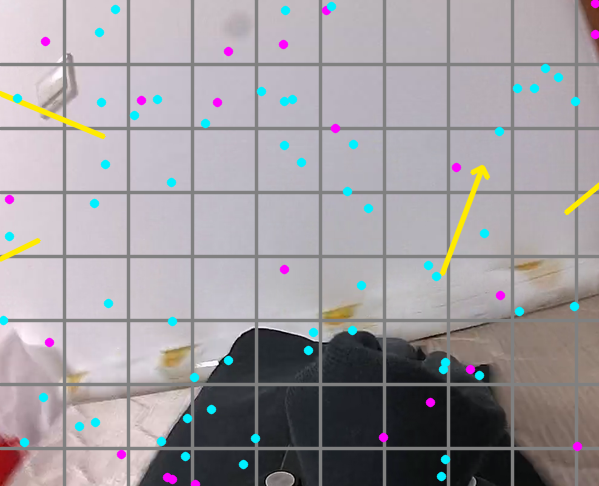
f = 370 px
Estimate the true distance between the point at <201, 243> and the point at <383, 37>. A straight line from the point at <201, 243> to the point at <383, 37> would be 13.3 in long.
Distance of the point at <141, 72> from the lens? The point at <141, 72> appears at a camera distance of 17.4 in.
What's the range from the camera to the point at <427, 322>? The range from the camera to the point at <427, 322> is 16.1 in.
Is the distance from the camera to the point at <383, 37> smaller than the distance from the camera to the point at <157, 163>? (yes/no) yes
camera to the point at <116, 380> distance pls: The distance from the camera to the point at <116, 380> is 20.2 in.
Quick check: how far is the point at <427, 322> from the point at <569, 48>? Measured point to point, the point at <427, 322> and the point at <569, 48> are 15.6 in apart.
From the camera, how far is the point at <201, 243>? The distance from the camera to the point at <201, 243> is 19.4 in.
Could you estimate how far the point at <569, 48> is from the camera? The distance from the camera to the point at <569, 48> comes out to 13.3 in.
